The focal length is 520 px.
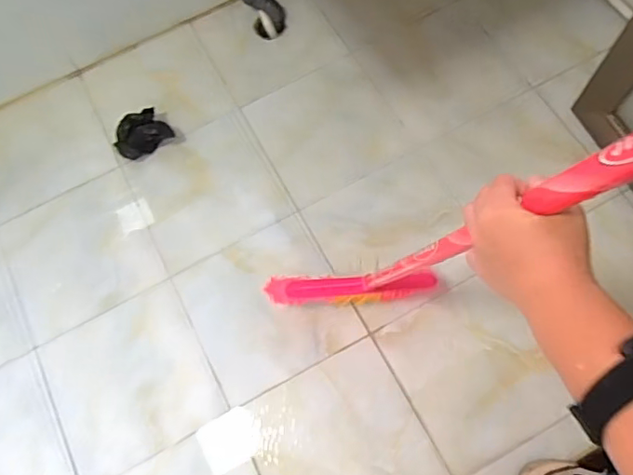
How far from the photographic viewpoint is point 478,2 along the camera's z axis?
1.27m

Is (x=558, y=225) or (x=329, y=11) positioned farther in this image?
(x=329, y=11)

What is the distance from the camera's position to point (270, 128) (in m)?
1.16

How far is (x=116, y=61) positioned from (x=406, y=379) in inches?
37.94

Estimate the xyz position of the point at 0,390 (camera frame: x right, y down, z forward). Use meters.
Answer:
(-0.610, 0.295, 1.011)

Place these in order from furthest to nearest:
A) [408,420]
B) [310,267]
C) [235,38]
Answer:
1. [235,38]
2. [310,267]
3. [408,420]

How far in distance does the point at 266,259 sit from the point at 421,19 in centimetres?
68.8

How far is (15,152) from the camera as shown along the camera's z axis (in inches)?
45.78

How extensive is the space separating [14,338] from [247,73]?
0.74 m

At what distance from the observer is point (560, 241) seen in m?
0.34

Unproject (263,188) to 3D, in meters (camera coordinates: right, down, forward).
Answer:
(-0.112, -0.104, 1.119)

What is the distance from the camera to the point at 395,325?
1013 millimetres

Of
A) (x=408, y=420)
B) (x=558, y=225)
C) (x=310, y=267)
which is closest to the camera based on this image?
(x=558, y=225)

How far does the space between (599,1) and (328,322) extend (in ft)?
3.26

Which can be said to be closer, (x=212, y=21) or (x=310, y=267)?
(x=310, y=267)

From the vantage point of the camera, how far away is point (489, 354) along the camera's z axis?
96.8 cm

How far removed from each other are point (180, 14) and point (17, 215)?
59.6cm

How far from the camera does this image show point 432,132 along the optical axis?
1.14m

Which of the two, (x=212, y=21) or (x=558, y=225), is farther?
(x=212, y=21)

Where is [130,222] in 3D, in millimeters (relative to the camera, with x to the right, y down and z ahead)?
(-392, -32, 1106)

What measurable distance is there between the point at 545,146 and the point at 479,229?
0.82 meters

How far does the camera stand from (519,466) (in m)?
0.90

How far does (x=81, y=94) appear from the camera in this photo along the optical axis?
3.926 feet
